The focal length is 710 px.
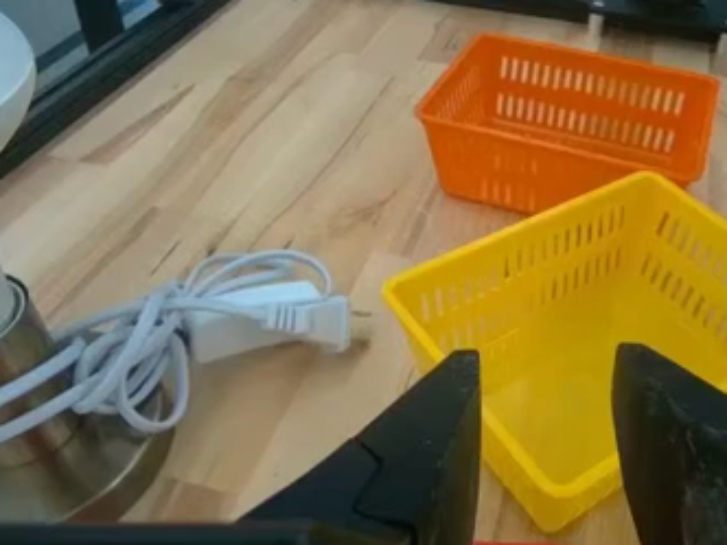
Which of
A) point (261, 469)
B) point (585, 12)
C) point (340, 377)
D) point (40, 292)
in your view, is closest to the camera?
point (261, 469)

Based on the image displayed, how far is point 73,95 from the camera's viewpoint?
498 mm

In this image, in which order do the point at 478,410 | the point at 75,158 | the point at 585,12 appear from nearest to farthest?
1. the point at 478,410
2. the point at 75,158
3. the point at 585,12

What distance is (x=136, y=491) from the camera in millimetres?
287

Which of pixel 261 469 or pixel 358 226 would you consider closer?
pixel 261 469

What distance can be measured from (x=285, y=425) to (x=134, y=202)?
0.609ft

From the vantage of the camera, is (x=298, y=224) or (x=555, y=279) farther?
(x=298, y=224)

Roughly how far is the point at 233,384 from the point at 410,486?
0.27 metres

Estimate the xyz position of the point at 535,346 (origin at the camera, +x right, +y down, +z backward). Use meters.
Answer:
(0.080, 0.035, -0.323)

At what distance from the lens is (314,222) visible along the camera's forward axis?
40.5 cm

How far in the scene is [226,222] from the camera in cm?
40.9

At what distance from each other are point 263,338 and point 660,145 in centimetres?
27.4

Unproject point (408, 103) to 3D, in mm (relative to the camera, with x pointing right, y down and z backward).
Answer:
(32, -117, -492)

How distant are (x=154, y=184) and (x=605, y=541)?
31.8 centimetres

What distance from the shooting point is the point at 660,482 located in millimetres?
81

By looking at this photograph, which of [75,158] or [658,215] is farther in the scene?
[75,158]

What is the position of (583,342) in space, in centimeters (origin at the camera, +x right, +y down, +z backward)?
(10.3, 3.3, -32.3)

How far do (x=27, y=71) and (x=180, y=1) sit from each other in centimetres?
41.2

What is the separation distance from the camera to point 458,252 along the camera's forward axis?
29.2 cm

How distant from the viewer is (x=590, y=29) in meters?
0.56

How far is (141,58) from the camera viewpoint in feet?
1.79

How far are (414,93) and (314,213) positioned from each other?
14.9 centimetres

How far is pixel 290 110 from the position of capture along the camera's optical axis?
1.620ft
